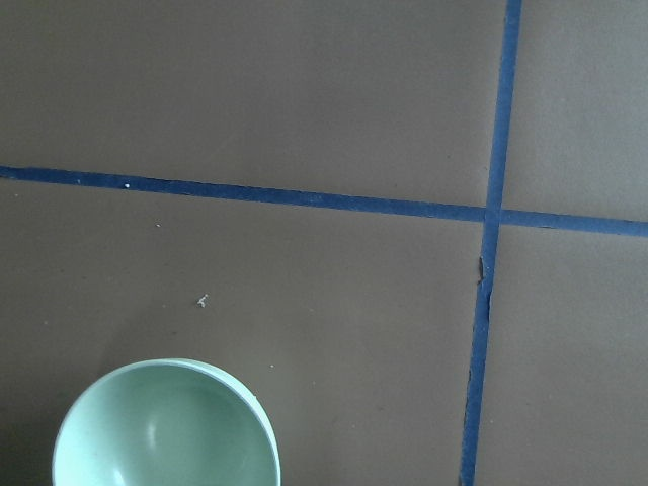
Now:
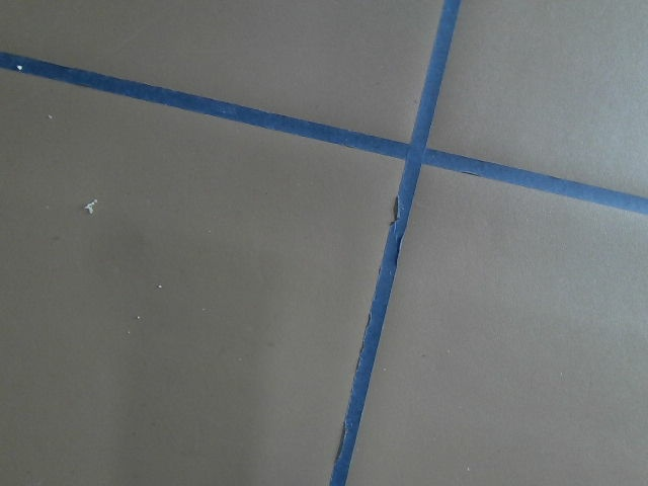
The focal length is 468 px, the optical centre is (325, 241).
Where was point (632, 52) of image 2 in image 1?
out of view
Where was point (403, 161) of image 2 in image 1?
[481, 224]
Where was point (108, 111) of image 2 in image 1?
[209, 214]
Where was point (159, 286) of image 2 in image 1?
[271, 366]
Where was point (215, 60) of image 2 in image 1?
[298, 156]
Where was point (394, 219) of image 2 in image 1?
[480, 278]
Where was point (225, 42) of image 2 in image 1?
[305, 139]
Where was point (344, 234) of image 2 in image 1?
[436, 298]
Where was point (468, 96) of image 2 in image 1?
[534, 157]
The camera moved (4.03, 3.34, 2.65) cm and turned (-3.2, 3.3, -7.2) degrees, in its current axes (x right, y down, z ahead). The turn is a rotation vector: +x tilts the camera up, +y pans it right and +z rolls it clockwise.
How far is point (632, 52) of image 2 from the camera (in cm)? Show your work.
Same point in image 1: out of view, so can't triangulate
Depth by eye: about 29.2 cm
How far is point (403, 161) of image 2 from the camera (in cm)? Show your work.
Same point in image 1: (481, 224)
Lens distortion: small
Corrected for the turn = (481, 224) rotated by (3.2, -3.3, 7.2) degrees = (454, 216)
Shift in y = 216 - 161 = 55 px
Pixels from centre = 216 - 241 = -25 px
Depth = (focal length * move down - pixels from centre * move ahead) / shift = (468 * 3.34 - (-25) * 2.65) / 55 = (1563.12 - (-66.25)) / 55 = 1629.37 / 55 = 29.6 cm
